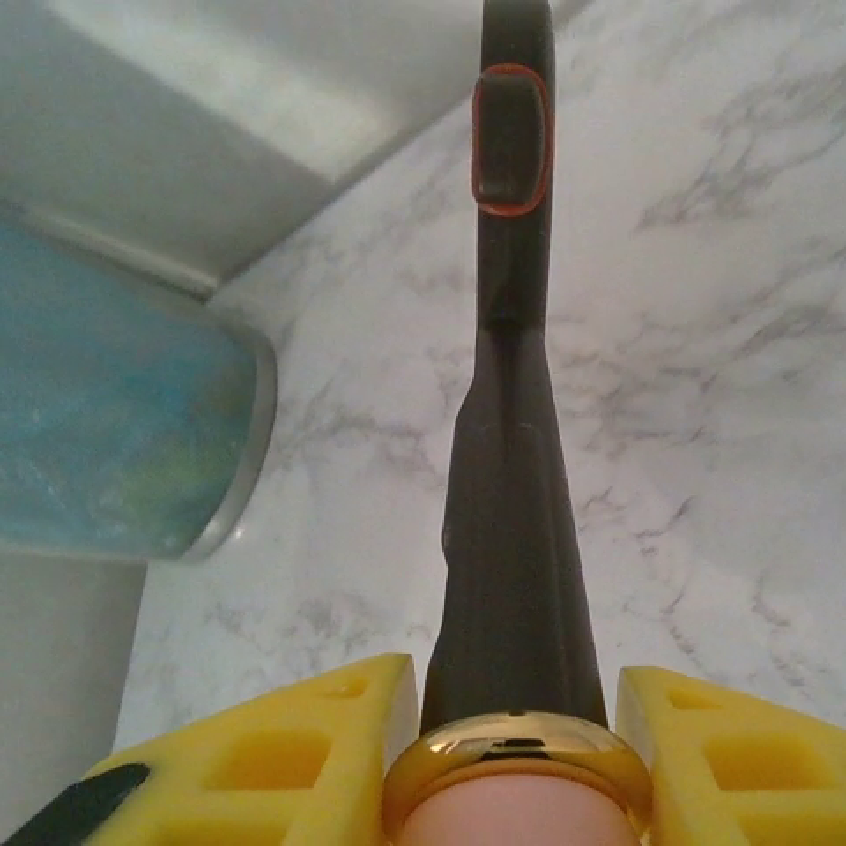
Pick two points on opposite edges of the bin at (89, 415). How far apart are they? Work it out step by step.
True size ≈ 22.5 cm
Edge pixels: (116, 261), (116, 559)
Size in the image = 559 − 261 = 298 px
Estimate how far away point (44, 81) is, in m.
0.494
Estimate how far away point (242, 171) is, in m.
0.587
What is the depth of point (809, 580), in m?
0.231
